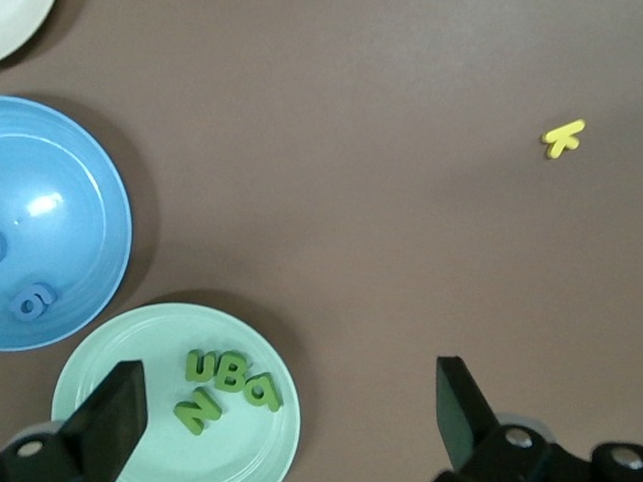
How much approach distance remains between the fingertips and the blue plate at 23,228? 0.236 metres
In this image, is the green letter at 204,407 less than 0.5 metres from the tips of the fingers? Yes
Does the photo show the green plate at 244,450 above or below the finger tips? Below
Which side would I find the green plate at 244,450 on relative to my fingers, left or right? Left
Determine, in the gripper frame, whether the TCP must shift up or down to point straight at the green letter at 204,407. Down
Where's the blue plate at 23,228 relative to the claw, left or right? Left
